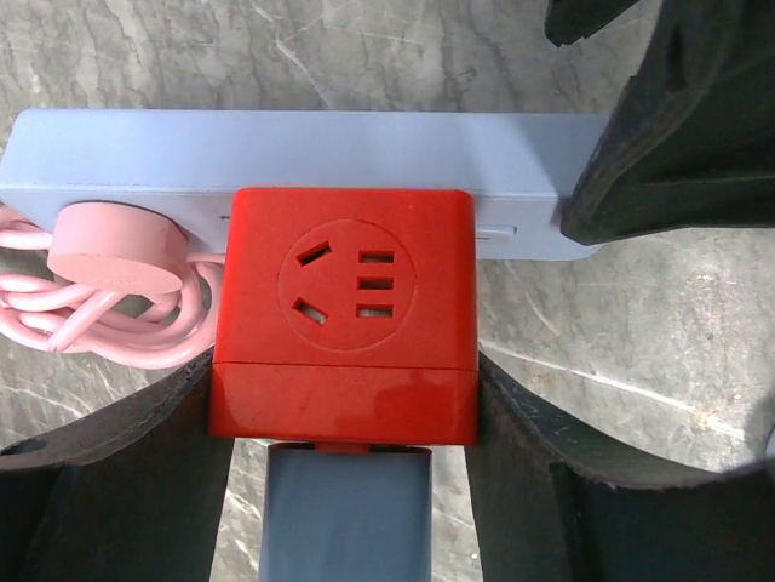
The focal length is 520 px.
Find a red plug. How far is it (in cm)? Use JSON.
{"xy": [345, 354], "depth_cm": 11.3}
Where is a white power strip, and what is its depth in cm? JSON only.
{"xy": [167, 163], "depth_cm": 13.8}
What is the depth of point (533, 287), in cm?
19.3
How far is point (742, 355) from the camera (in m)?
0.182
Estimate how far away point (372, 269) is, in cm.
11.8
